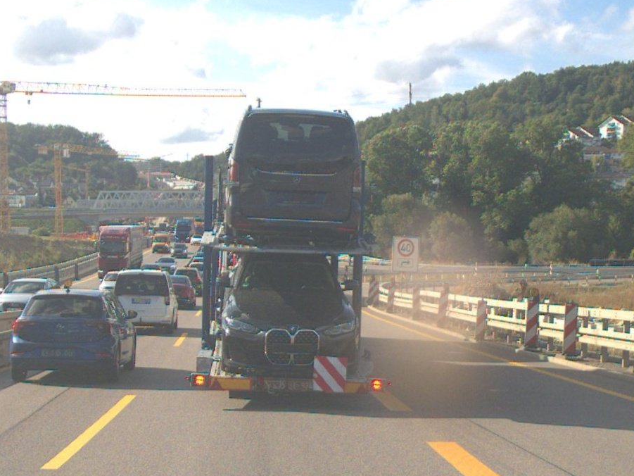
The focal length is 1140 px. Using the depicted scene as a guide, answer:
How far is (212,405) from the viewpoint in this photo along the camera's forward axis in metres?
14.8

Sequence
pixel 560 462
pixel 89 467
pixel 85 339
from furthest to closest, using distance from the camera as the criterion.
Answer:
pixel 85 339 → pixel 560 462 → pixel 89 467

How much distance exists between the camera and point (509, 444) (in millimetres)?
11543

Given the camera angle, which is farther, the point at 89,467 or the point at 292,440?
the point at 292,440

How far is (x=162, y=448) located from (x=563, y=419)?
214 inches

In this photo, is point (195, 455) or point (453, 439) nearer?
point (195, 455)

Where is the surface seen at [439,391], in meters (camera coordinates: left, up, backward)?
(-1.87, -2.23, -17.33)

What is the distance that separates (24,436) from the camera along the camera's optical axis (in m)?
11.7

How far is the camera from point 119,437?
11.6 metres

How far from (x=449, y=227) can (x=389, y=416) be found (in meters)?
39.6

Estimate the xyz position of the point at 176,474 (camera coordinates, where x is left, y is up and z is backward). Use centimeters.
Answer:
(118, -188, -940)

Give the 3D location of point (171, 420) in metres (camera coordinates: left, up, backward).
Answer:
(1.72, -2.05, -13.32)

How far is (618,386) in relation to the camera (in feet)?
60.9

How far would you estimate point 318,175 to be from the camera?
49.4 feet

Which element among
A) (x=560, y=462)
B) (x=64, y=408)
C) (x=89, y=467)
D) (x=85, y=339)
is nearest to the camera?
(x=89, y=467)

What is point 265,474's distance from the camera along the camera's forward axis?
30.9 feet

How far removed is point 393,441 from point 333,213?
4.21 meters

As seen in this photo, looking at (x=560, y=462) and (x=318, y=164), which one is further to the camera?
(x=318, y=164)

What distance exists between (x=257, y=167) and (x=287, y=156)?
0.42 meters

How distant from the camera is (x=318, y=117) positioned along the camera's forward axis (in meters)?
15.1

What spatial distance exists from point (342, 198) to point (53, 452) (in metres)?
5.80

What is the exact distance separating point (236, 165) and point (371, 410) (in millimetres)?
3564

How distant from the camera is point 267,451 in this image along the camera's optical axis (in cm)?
1080
